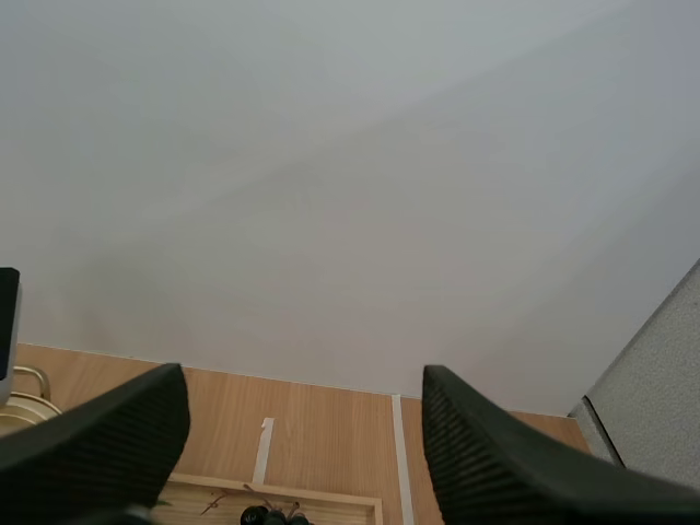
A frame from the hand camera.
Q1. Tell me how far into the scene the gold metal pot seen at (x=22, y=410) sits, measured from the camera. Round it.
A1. ~0.39 m.

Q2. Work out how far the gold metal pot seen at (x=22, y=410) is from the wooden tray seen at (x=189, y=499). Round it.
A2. ~0.18 m.

